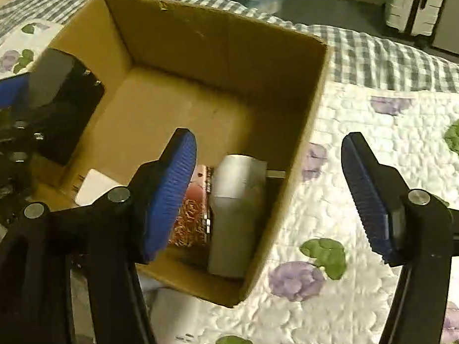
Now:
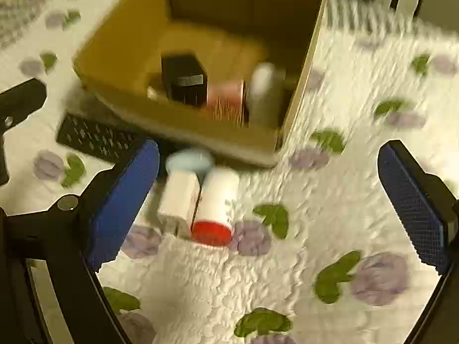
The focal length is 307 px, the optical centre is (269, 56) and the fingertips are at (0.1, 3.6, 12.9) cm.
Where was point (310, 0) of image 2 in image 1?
[308, 49]
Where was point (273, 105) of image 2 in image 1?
[246, 222]
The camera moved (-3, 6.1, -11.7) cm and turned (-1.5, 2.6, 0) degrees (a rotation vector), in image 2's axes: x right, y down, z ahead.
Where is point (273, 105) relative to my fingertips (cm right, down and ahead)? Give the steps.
Match in image 1: (246, 222)
Lens distortion: too large to triangulate
Estimated depth ≈ 33.3 cm
Right of the camera = (x - centre x) × depth / focal length = (273 - 269) × 33.3 / 307 = 0.4 cm
Down from the camera = (y - centre y) × depth / focal length = (105 - 56) × 33.3 / 307 = 5.3 cm
Offset = (right, down, depth) - fingertips = (0.4, 5.3, 33.3) - (0.1, 3.6, 12.9) = (0.3, 1.7, 20.4) cm
Between the fingers? no
